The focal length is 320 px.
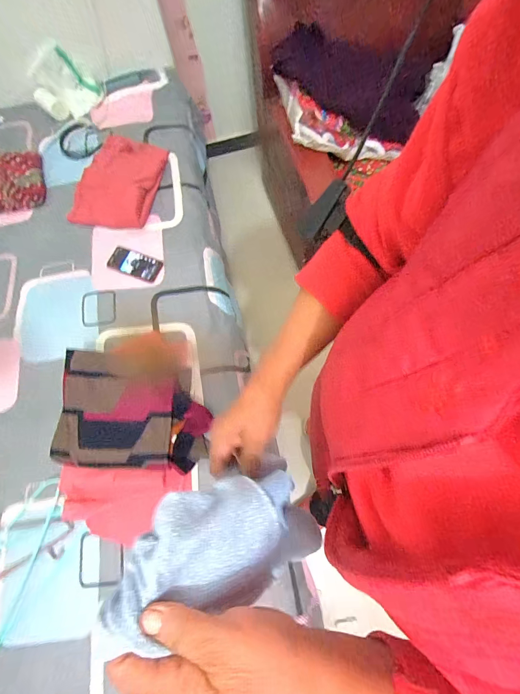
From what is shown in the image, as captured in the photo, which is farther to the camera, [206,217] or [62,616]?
[206,217]

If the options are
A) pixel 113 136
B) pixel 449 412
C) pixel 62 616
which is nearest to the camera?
pixel 449 412

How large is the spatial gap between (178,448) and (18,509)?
401 millimetres

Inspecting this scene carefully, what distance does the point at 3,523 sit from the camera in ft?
2.437

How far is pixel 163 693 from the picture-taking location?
18.2 cm

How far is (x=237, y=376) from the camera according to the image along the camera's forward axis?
2.792 ft

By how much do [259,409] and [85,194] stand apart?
1.137m

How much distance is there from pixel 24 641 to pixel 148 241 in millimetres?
993

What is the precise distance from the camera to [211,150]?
165.4 cm

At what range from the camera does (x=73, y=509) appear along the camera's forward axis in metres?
0.720

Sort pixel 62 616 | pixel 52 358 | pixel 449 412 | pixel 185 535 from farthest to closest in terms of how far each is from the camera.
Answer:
pixel 52 358
pixel 62 616
pixel 185 535
pixel 449 412

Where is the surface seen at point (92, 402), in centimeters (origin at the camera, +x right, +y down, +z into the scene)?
(-38.0, 12.7, 73.0)

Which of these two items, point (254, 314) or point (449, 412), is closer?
point (449, 412)

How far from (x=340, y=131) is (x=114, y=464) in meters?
1.147

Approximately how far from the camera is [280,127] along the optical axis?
1.260m

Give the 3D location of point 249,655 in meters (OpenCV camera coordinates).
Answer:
(-0.006, 0.181, 0.189)

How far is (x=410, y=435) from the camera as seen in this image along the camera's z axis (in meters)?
0.152

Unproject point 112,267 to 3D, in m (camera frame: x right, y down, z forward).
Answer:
(-0.445, -0.240, 0.971)

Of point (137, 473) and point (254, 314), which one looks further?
point (254, 314)

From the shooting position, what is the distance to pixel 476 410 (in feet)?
0.425

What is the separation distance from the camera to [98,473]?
73.1cm

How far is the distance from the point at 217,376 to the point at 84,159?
936 mm

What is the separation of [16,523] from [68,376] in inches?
14.27
